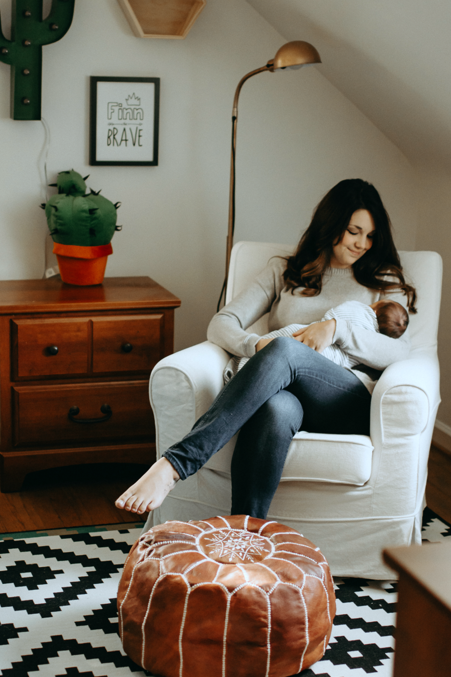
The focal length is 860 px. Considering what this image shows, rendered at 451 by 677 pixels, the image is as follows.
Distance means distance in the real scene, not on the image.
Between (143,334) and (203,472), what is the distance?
697 mm

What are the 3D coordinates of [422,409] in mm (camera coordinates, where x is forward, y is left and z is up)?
(2195, -499, -180)

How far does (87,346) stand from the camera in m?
2.81

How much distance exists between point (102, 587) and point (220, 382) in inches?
24.9

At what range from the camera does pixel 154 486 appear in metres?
2.07

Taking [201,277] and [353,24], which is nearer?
[353,24]

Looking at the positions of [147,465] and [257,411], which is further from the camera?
[147,465]

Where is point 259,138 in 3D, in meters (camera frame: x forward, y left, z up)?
(3.30, -0.13, 0.76)

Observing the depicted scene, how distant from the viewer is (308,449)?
218 cm

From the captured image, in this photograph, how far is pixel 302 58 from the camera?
2.65 meters

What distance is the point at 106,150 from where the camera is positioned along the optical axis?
10.3 feet

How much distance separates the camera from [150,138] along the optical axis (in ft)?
10.4

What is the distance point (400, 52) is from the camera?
2614 mm

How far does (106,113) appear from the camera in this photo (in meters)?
3.12

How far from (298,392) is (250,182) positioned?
1.25 metres

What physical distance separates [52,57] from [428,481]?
1979mm

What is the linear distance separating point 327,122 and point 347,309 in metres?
1.15

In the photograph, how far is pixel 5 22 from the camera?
9.63 ft

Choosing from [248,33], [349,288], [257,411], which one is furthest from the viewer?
[248,33]

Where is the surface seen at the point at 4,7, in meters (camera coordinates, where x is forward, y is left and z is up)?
(2.93, 0.76, 1.13)

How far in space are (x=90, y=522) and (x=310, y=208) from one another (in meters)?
1.52

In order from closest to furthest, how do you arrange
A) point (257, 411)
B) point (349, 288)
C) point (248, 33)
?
point (257, 411), point (349, 288), point (248, 33)

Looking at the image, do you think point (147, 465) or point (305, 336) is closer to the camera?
point (305, 336)
